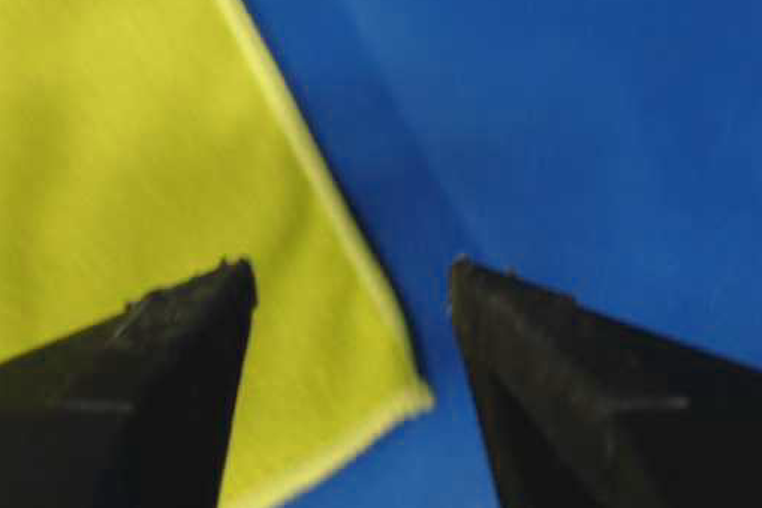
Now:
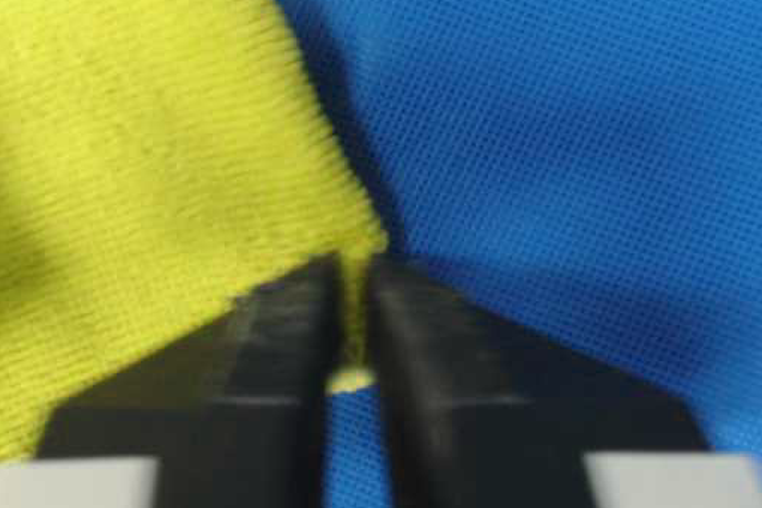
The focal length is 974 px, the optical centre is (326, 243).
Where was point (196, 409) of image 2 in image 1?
on the gripper
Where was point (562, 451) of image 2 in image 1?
on the gripper
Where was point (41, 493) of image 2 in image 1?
moved
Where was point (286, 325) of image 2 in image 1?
on the gripper
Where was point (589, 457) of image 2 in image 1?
on the gripper
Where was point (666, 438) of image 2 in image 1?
on the gripper
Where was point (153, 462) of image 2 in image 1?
on the gripper
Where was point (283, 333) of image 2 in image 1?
on the gripper
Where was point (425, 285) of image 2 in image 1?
on the gripper
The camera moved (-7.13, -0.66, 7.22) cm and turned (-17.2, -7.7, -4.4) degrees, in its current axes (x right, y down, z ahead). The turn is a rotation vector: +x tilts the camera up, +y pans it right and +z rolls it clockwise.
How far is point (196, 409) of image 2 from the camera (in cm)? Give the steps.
Same point in image 1: it moves with the camera, so can't triangulate
Depth by eye ≈ 8.6 cm
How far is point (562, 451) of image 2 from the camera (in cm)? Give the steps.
Same point in image 1: it moves with the camera, so can't triangulate
Depth by eye ≈ 7.9 cm
